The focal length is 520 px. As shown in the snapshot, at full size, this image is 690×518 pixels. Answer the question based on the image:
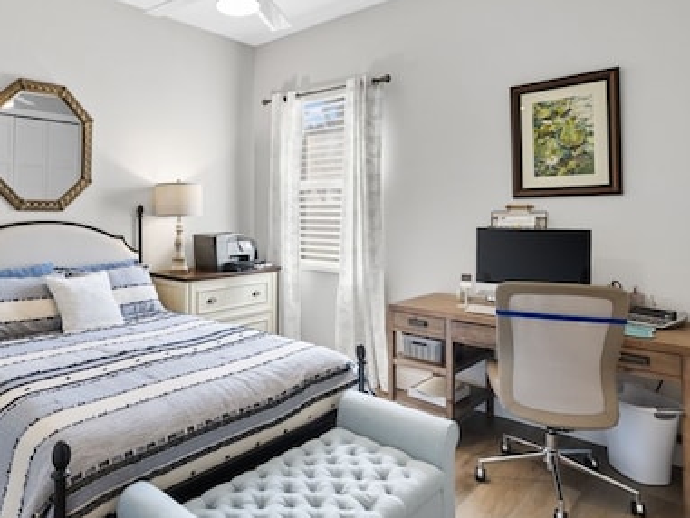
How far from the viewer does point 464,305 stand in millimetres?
3218

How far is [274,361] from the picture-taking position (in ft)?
7.71

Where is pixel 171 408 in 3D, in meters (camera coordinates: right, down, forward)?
(-0.62, 0.53, 1.79)

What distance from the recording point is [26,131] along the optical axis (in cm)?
305

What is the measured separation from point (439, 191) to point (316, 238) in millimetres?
1132

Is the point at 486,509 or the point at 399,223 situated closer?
the point at 486,509

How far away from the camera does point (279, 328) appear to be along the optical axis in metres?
4.43

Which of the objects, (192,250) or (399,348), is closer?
(399,348)

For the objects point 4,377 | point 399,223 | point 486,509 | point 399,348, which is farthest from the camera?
point 399,223

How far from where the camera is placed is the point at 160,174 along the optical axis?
3940 millimetres

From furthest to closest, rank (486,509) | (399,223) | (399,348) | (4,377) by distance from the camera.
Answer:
(399,223), (399,348), (486,509), (4,377)

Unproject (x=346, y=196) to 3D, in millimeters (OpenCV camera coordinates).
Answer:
(-9, -478, 3943)

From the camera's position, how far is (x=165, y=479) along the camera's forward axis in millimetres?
1698

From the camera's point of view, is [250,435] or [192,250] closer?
[250,435]

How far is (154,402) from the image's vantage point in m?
1.80

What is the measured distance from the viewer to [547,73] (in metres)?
3.23

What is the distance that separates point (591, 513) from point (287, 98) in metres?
3.37

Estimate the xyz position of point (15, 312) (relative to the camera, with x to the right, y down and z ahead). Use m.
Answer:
(-1.78, 0.29, 2.57)

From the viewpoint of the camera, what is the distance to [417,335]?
10.4ft

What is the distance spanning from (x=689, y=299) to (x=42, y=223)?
3720 mm

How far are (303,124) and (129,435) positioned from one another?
10.5 ft

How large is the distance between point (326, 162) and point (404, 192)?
2.50 feet

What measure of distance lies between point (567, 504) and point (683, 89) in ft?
6.85
